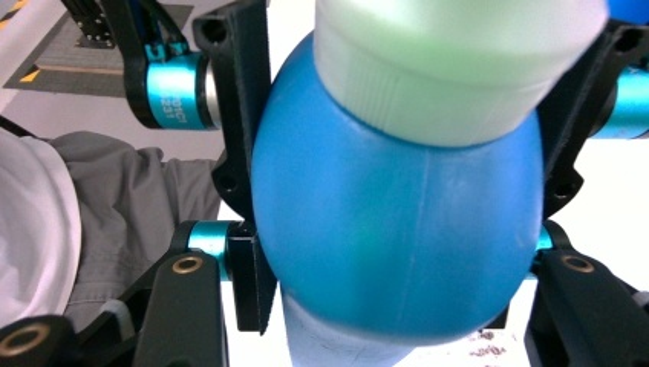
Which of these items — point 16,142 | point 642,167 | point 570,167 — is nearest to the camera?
point 570,167

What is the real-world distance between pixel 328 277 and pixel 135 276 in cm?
32.9

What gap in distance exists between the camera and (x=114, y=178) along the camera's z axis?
1.120 ft

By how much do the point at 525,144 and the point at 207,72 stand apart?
5.9 centimetres

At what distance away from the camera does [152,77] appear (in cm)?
6.9

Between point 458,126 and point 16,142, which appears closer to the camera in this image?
point 458,126

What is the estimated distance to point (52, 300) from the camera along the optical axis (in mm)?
270

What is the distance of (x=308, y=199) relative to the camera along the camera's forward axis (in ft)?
0.160

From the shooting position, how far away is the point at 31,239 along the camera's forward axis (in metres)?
0.277

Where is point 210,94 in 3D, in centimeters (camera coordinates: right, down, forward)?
(-2.3, -1.8, 6.8)

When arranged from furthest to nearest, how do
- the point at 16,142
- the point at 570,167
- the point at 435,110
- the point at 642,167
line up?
the point at 642,167
the point at 16,142
the point at 570,167
the point at 435,110

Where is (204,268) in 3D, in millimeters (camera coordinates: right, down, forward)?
(-24, 17, 65)

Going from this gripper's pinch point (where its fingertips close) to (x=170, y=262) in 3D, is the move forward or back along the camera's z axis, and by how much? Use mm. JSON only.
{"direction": "back", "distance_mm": 44}

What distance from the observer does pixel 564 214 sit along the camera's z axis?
32.1 cm

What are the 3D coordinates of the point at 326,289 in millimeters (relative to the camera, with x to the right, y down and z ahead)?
(0, 16, 51)

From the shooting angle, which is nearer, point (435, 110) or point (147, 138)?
point (435, 110)

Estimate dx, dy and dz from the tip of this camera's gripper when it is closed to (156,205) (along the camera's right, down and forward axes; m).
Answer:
(-0.182, 0.017, 0.231)

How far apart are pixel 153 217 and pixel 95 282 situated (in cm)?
7.6

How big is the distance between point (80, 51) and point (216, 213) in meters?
1.517

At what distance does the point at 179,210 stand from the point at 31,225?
0.123 m

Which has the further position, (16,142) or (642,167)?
(642,167)

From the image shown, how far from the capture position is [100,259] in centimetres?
29.7

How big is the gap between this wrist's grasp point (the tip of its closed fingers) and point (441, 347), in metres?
0.216

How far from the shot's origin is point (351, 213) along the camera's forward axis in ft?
0.153

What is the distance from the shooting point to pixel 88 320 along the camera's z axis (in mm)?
277

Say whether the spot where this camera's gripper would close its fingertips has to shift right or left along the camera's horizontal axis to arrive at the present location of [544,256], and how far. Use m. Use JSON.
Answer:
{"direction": "right", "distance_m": 0.037}
